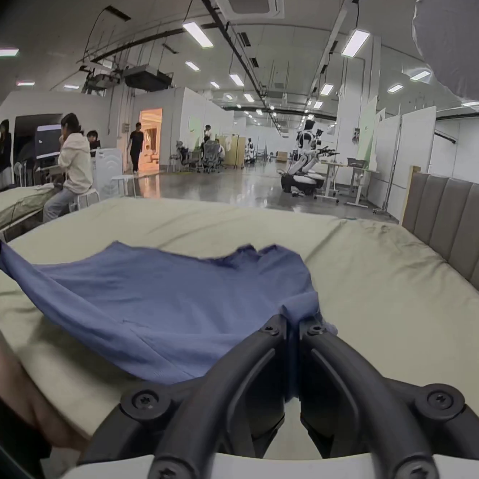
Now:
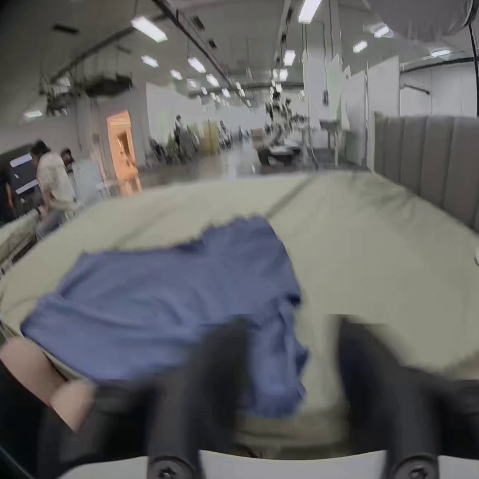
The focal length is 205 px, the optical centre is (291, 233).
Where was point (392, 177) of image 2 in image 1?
[421, 236]
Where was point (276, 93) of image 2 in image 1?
[308, 123]
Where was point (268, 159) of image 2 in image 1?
[291, 186]
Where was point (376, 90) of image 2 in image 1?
[408, 137]
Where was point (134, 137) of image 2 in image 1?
[163, 135]
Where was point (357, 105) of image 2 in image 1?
[387, 149]
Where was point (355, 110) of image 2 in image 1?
[384, 153]
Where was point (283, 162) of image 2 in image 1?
[304, 192]
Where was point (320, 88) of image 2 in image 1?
[352, 124]
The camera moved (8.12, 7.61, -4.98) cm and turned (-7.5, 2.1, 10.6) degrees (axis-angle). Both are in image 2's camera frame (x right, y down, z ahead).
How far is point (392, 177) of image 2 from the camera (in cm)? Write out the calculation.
Same point in image 1: (421, 236)
Lens distortion: too large to triangulate
Depth ≈ 98.1 cm
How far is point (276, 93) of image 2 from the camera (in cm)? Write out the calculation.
Same point in image 1: (308, 123)
Lens distortion: too large to triangulate
Depth ≈ 353.5 cm
